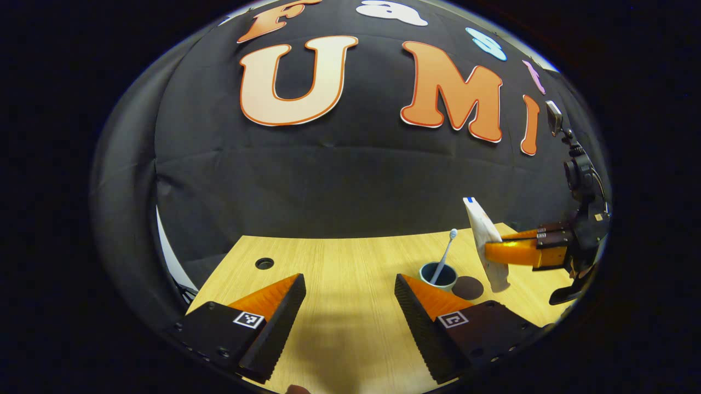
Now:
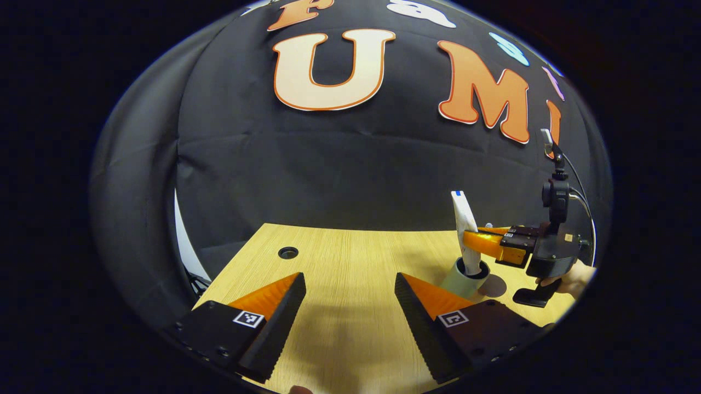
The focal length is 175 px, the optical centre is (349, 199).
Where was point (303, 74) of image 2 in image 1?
[266, 89]
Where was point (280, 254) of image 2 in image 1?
[257, 265]
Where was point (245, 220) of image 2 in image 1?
[223, 234]
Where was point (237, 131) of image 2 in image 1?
[210, 148]
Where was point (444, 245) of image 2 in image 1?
[418, 249]
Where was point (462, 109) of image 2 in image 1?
[426, 113]
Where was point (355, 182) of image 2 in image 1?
[322, 193]
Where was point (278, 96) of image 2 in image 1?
[244, 112]
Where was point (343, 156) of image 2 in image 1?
[308, 169]
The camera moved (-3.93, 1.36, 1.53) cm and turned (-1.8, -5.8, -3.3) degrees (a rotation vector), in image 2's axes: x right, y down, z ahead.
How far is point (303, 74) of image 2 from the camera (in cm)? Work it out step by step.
Same point in image 1: (266, 89)
Lens distortion: too large to triangulate
Depth by eye ≈ 30.0 cm
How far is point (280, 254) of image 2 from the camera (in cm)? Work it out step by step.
Same point in image 1: (257, 265)
Lens distortion: too large to triangulate
Depth by eye ≈ 41.7 cm
